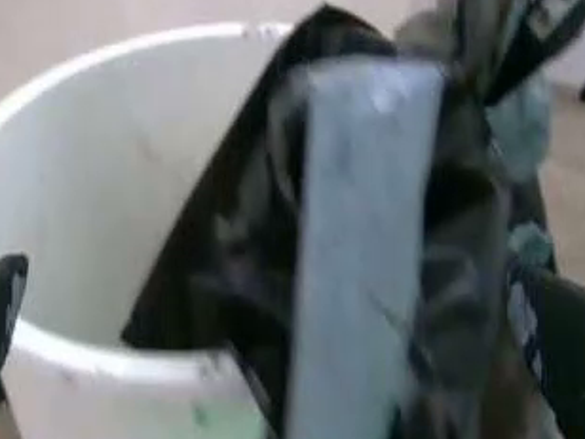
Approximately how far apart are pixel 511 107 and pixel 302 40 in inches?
4.80

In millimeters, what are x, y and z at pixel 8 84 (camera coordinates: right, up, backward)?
(-239, 85, -495)

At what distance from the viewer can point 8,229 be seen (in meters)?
0.323

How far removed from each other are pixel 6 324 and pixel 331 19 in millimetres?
300

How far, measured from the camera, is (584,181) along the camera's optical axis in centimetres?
82.6

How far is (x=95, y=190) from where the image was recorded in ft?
1.293

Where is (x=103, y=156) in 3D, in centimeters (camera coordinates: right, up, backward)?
(-12.5, 3.1, -39.5)

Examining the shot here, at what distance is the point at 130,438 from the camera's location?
0.707ft

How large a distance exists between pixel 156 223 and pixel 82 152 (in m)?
0.072

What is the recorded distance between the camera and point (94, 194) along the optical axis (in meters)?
0.393

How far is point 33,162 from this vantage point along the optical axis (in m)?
0.349

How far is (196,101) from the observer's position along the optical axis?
41.8cm

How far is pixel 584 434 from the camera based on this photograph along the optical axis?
0.358 ft

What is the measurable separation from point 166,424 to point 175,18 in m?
0.466

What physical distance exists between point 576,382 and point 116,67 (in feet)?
1.096

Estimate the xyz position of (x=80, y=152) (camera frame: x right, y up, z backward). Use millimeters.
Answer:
(-135, 32, -380)

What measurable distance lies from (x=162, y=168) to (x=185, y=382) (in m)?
0.240

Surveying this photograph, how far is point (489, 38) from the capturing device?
329 mm
